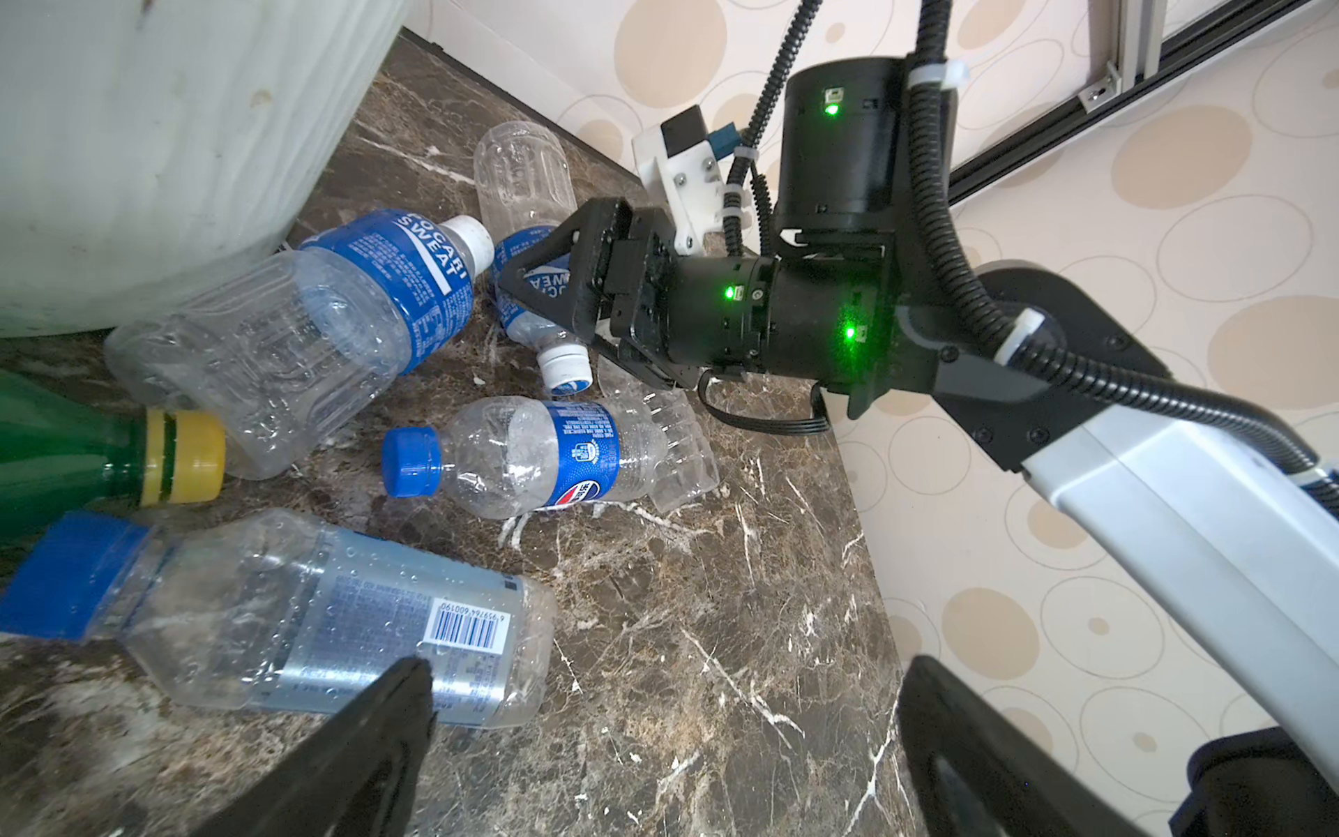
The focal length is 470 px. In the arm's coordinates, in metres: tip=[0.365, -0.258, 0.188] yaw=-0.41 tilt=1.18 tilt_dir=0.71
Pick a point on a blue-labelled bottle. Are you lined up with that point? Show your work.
Blue-labelled bottle: at (267, 612)
Spot straight below the gripper: (358, 699)
Gap right in the picture ≈ -0.050 m
Gap up in the picture ≈ 0.022 m
Picture right, in the arm's axes = (cos(yaw), sin(yaw)) = (cos(-0.41), sin(-0.41)) = (0.917, -0.399)
Picture up, in the arm's axes = (-sin(yaw), cos(yaw)) = (0.399, 0.917)
Move = gap right × picture right + gap up × picture up = -0.050 × (0.917, -0.399) + 0.022 × (0.399, 0.917) = (-0.037, 0.040) m
New position = tip + move = (0.365, -0.258) + (-0.037, 0.040) = (0.328, -0.218) m
Length of the move = √((-0.037)² + 0.040²) = 0.054 m
Lined up (within 0.02 m)? 0.054 ≥ 0.02, so no
